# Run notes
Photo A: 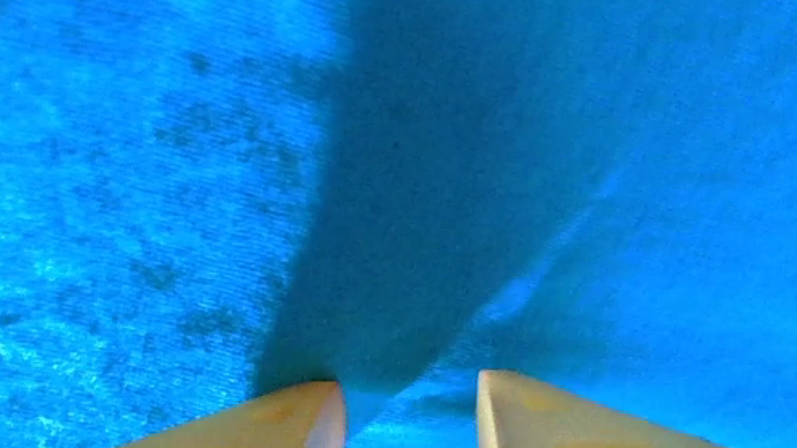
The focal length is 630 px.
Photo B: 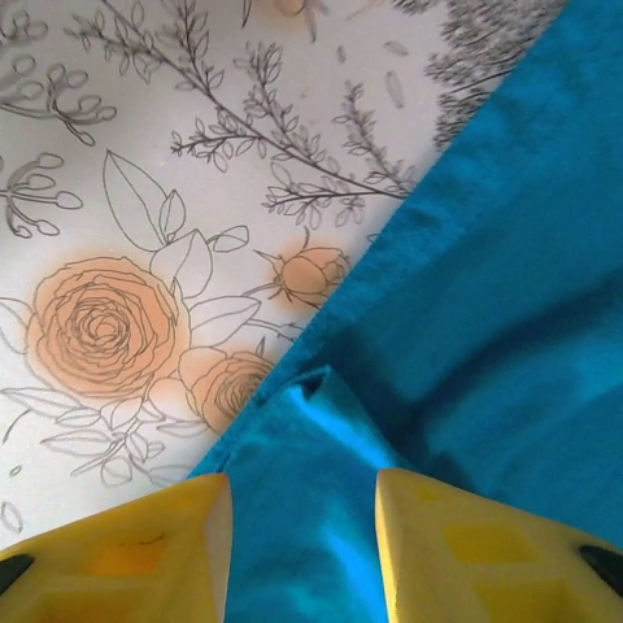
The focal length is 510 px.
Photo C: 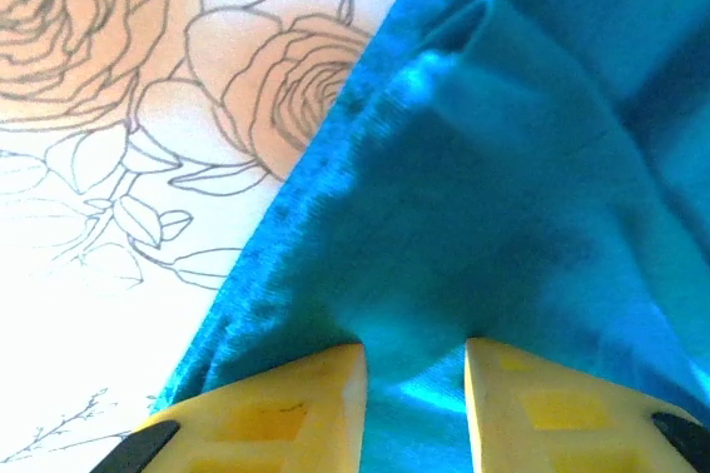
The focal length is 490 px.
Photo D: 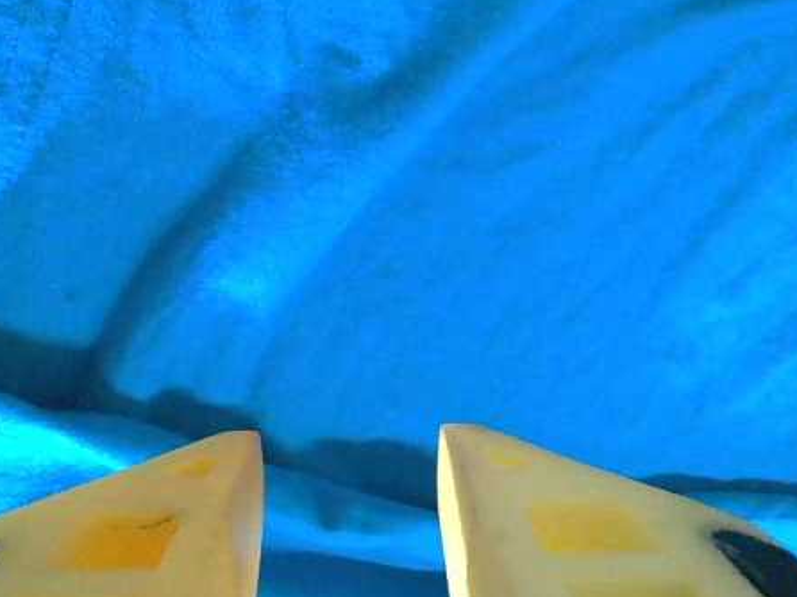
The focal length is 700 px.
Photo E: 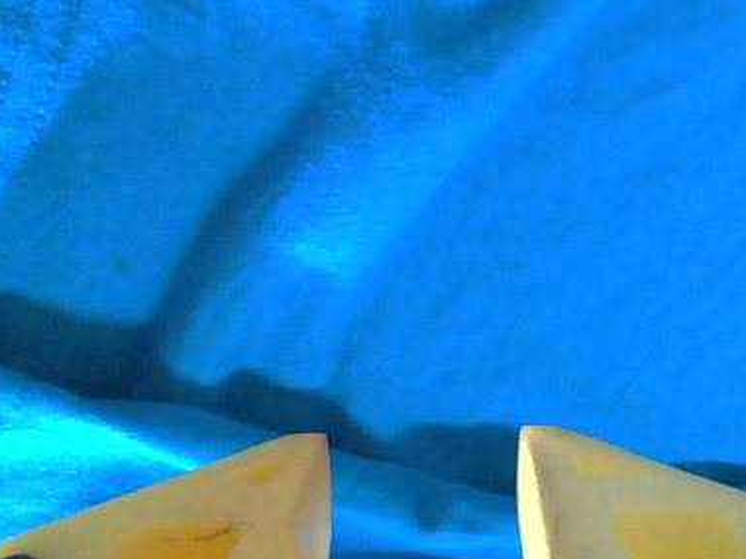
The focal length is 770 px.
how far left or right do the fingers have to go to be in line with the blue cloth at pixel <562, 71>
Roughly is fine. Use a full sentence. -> The left-right offset of the blue cloth at pixel <562, 71> with respect to the end effector is 3 cm to the right.
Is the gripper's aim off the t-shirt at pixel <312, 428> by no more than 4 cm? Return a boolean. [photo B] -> True
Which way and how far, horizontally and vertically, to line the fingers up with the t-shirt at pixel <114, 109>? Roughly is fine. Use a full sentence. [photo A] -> The lateral and vertical move bringing the gripper in line with the t-shirt at pixel <114, 109> is 3 cm to the left and 5 cm up.
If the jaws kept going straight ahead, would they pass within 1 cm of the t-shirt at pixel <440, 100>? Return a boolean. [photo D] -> False
